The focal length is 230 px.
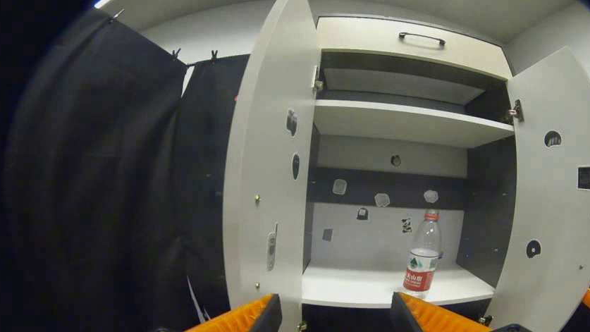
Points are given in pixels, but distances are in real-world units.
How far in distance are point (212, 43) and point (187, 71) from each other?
0.855 ft

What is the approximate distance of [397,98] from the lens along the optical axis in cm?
66.1

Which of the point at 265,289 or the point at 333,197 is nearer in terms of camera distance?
the point at 265,289

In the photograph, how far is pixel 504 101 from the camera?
36.5 cm

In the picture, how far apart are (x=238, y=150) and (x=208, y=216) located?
89.7 centimetres

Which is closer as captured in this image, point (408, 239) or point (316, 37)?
point (316, 37)

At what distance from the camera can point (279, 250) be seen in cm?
27.5

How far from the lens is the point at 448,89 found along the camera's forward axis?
517 mm

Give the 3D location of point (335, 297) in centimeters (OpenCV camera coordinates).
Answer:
(7.2, 30.9, 38.8)

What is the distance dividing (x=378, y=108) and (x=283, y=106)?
9.74 inches

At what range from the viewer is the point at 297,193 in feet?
1.196

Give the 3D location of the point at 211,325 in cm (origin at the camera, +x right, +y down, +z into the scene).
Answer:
(-5.1, 9.2, 8.6)

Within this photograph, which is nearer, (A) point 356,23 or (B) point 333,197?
(A) point 356,23

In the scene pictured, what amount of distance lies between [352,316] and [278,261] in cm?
48.7

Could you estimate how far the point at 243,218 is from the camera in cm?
18.3

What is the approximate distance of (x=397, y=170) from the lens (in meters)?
0.649

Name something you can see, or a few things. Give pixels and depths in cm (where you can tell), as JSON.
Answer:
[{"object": "clear plastic bottle", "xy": [423, 252]}, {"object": "dark handle", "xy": [421, 38], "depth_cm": 41.0}]

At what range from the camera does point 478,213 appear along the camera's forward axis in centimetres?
47.9
